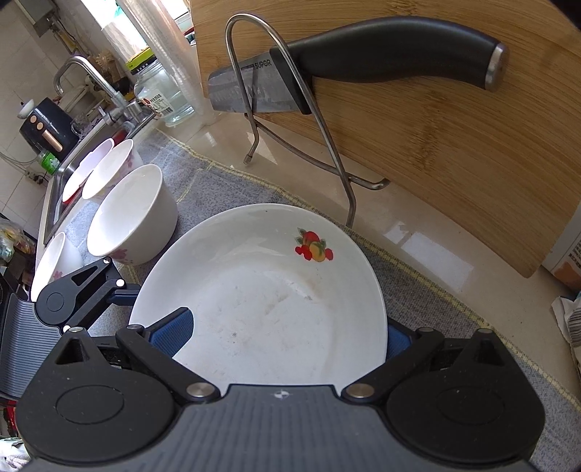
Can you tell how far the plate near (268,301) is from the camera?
17.8 centimeters.
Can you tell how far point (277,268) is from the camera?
18.7 centimeters.
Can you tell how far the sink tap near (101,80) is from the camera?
50.7 centimeters.
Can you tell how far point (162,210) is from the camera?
22.4 centimeters.
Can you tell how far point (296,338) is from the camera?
15.9 centimeters.
